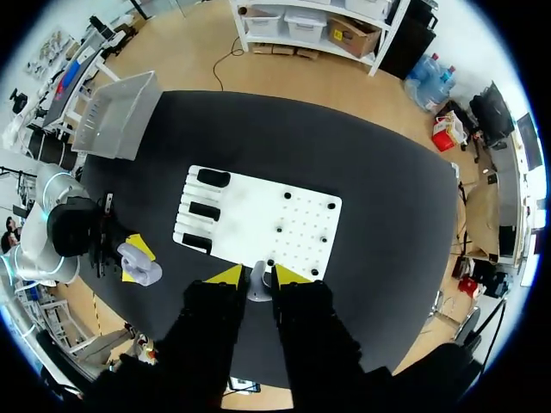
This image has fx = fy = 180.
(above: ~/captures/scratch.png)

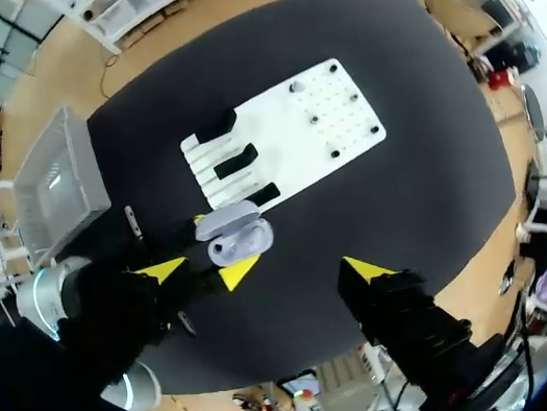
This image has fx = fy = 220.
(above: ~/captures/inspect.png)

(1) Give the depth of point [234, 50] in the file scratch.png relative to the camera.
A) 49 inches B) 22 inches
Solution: A)
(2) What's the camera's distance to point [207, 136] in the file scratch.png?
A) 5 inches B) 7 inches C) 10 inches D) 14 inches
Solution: D)
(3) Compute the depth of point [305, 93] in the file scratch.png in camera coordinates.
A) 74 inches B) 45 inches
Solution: B)
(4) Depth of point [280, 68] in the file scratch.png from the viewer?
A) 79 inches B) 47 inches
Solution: B)
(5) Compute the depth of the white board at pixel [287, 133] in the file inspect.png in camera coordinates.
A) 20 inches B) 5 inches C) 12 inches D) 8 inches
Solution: C)
